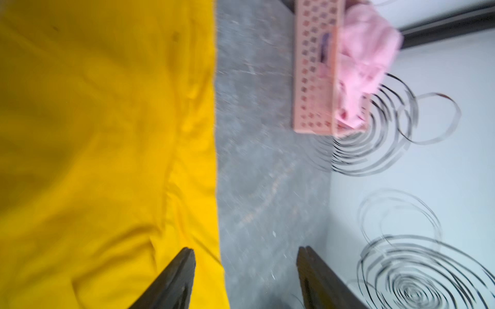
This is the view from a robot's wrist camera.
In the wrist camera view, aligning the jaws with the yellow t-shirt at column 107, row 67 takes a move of 0.10 meters left and 0.08 meters up.
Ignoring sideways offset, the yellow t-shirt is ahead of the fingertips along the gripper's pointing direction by 0.08 meters.
